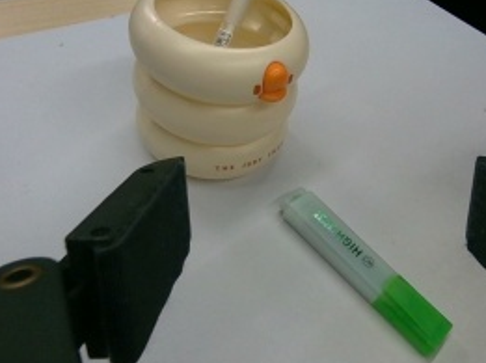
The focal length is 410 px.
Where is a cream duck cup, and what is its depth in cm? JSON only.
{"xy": [216, 84], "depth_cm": 20.4}
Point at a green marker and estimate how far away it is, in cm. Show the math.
Position in the image: (365, 270)
Opposite edges: (288, 193), (442, 345)
Span in pixels = √((442 − 288)² + (345 − 193)²) = 216 px
Actual span ≈ 12.1 cm
Distance = focal length × actual span ÷ span in pixels = 410 × 12.1 ÷ 216 = 23.0 cm
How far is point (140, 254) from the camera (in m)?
0.071
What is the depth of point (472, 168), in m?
0.337
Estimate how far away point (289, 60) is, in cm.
21.8
